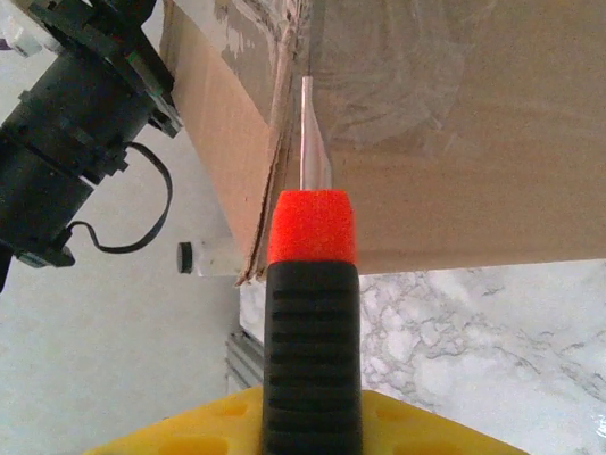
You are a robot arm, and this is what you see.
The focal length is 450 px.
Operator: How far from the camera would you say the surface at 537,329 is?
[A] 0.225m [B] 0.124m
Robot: A
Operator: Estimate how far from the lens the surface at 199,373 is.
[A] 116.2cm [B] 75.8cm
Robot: B
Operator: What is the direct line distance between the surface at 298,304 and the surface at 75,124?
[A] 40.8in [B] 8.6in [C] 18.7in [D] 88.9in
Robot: B
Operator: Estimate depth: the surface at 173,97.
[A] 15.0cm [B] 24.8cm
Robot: B
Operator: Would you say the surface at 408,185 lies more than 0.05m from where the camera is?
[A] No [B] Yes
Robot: B
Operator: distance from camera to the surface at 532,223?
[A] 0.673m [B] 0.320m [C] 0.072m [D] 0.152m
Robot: D
